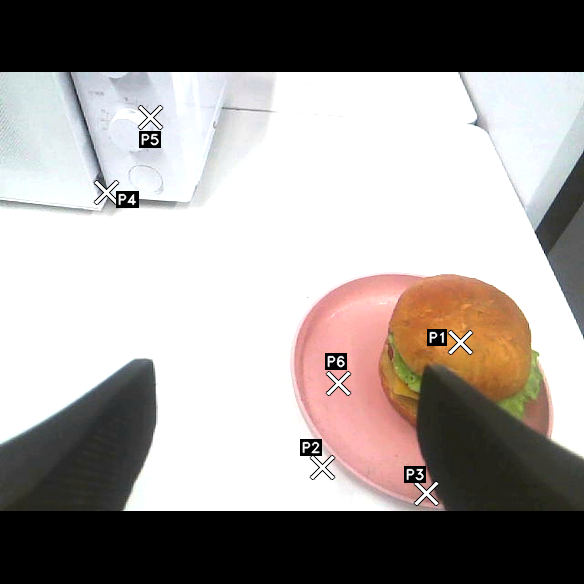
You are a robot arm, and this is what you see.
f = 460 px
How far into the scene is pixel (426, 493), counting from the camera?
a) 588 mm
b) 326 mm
b
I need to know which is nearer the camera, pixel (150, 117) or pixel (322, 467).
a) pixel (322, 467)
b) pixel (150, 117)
a
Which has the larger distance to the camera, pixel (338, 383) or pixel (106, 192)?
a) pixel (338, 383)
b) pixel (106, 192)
b
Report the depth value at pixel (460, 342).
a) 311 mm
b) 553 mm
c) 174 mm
a
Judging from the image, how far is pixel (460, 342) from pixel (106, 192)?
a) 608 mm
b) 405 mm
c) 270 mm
b
